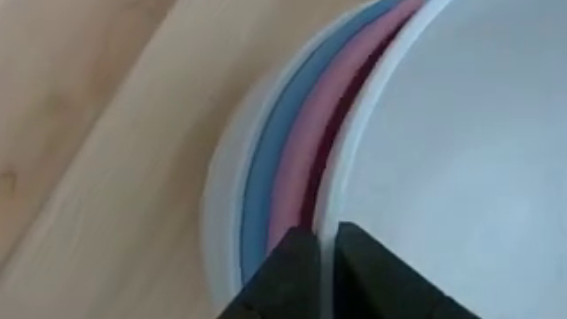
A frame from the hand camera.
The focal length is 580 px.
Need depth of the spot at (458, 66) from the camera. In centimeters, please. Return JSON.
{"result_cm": 13.0}
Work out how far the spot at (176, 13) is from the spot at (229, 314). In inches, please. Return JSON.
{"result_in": 6.5}
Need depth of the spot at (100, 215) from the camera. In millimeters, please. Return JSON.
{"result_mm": 200}
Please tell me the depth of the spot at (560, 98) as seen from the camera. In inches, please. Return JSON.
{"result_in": 5.7}
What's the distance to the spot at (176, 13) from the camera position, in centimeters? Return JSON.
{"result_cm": 21.3}
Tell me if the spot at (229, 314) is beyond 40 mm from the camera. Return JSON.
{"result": true}
